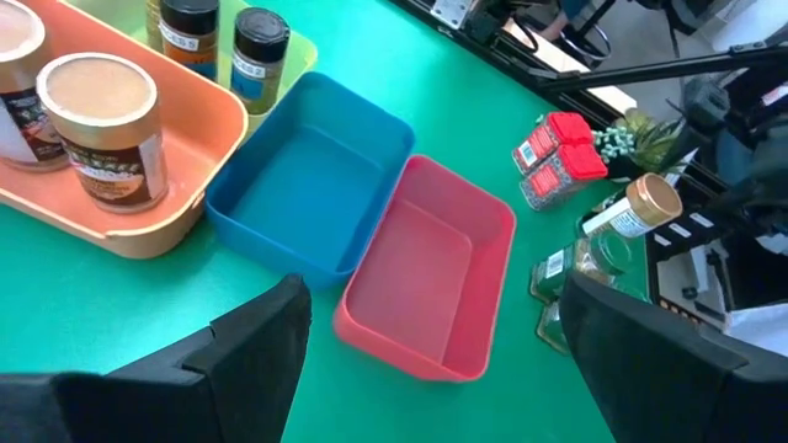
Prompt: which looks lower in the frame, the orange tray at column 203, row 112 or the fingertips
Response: the fingertips

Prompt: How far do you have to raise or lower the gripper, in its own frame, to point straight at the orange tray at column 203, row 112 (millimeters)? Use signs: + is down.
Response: -31

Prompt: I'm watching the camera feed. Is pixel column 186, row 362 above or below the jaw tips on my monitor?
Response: below

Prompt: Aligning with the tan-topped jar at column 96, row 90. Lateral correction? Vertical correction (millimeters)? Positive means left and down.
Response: [+196, -51]

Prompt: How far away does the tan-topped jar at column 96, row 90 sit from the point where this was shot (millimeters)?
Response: 242

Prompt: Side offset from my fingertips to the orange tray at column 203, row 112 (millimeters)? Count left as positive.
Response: +177

